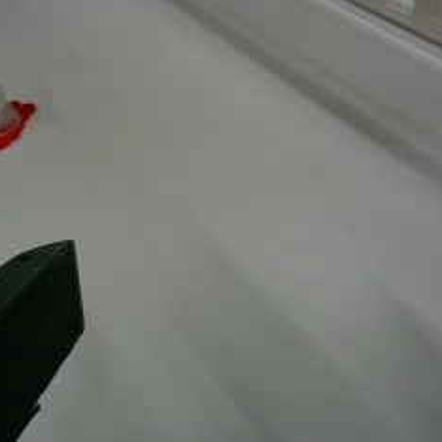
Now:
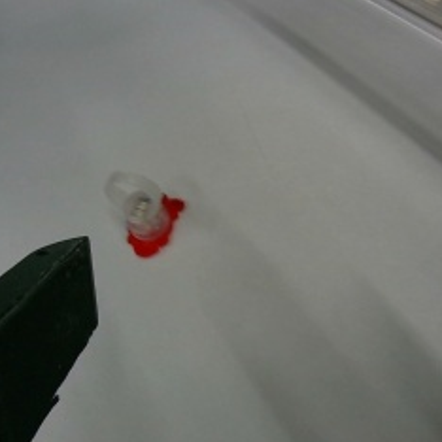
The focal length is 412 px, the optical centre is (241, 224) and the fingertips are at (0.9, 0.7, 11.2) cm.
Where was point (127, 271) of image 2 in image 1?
out of view
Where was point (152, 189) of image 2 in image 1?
out of view
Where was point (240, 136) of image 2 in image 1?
[88, 52]
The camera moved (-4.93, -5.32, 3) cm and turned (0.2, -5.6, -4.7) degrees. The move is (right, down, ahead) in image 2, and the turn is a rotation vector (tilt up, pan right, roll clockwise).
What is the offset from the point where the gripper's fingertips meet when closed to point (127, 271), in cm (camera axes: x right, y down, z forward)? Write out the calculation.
In image 1: out of view, so can't triangulate
Estimated depth ≈ 15.8 cm
Right of the camera = (x - centre x) × depth / focal length = (127 - 241) × 15.8 / 412 = -4.4 cm
Down from the camera = (y - centre y) × depth / focal length = (271 - 224) × 15.8 / 412 = 1.8 cm
From the fingertips = (right, down, depth) - fingertips = (-4.4, 1.8, 15.8) - (0.9, 0.7, 11.2) = (-5.3, 1.1, 4.6) cm
Between the fingers? no
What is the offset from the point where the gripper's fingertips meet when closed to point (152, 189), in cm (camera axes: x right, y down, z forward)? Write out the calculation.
In image 1: out of view, so can't triangulate
Estimated depth ≈ 17.6 cm
Right of the camera = (x - centre x) × depth / focal length = (152 - 241) × 17.6 / 412 = -3.8 cm
Down from the camera = (y - centre y) × depth / focal length = (189 - 224) × 17.6 / 412 = -1.5 cm
From the fingertips = (right, down, depth) - fingertips = (-3.8, -1.5, 17.6) - (0.9, 0.7, 11.2) = (-4.7, -2.2, 6.4) cm
Between the fingers? no
